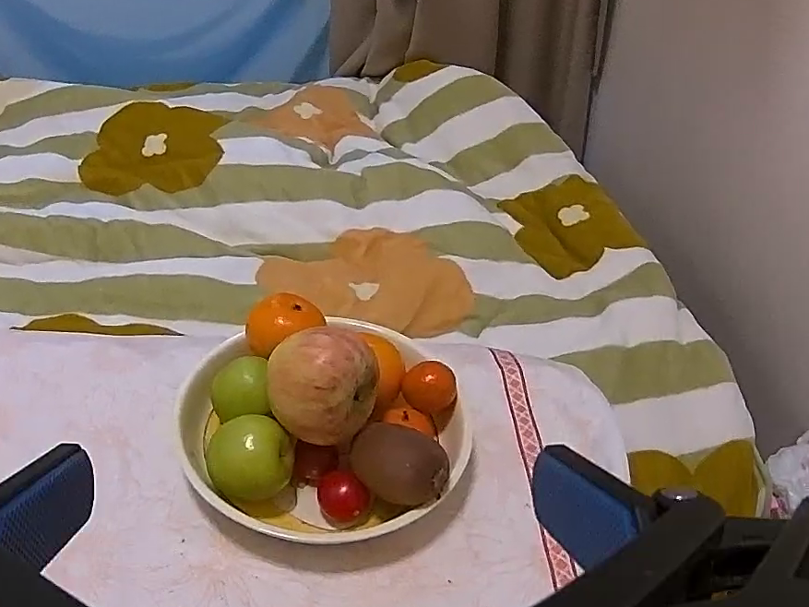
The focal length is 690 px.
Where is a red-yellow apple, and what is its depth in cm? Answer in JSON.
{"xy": [323, 386], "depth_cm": 39.0}
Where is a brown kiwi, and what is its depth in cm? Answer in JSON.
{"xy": [401, 464], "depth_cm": 39.3}
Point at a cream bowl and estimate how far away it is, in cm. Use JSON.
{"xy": [196, 459], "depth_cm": 43.6}
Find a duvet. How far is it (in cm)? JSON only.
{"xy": [149, 220], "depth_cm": 100.7}
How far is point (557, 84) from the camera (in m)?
1.498
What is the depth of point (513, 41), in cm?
143.9
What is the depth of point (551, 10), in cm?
140.8
